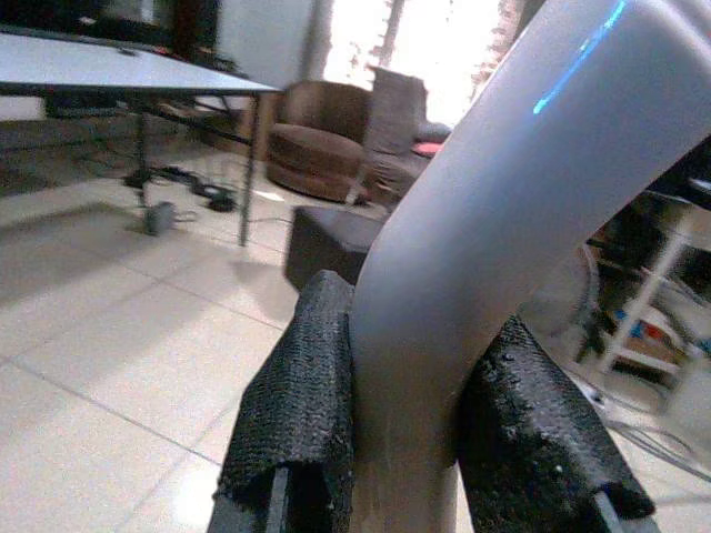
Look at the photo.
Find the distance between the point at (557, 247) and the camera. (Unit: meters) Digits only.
0.061
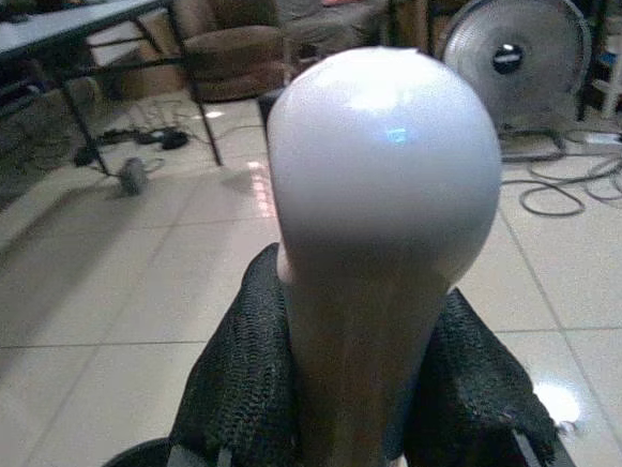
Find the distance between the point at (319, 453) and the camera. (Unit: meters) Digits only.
0.070
